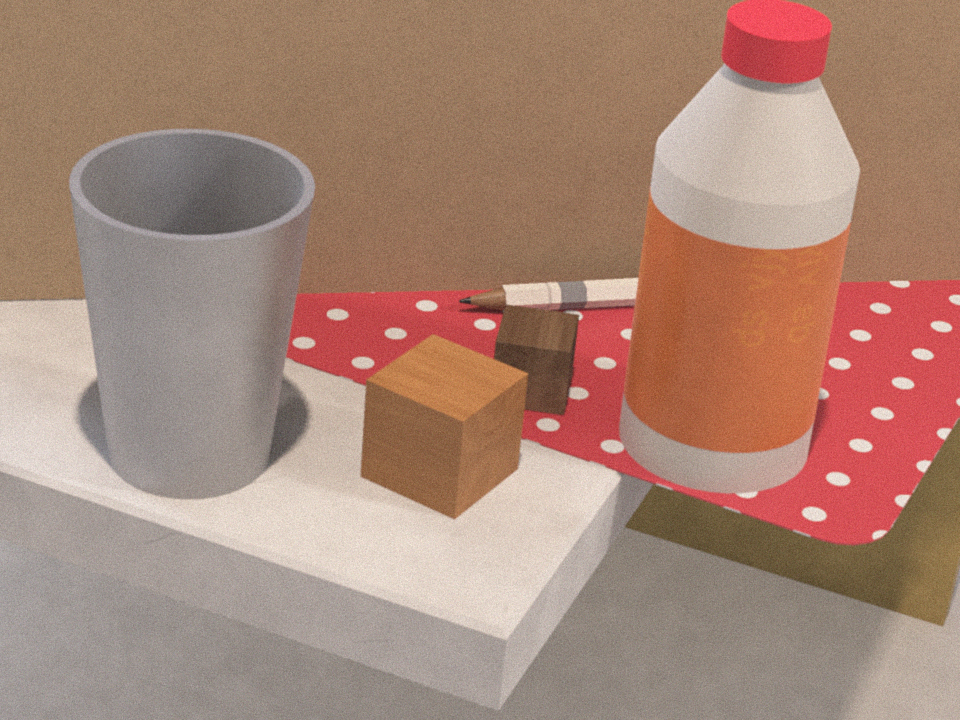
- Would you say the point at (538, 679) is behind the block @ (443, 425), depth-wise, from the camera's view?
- Yes
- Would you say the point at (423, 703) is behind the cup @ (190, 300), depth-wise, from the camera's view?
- Yes
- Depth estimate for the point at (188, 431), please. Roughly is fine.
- Roughly 0.65 m
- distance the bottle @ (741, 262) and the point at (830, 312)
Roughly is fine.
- Roughly 0.04 m
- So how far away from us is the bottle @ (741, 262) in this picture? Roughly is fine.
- Roughly 0.65 m
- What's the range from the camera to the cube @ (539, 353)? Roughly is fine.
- Roughly 0.71 m
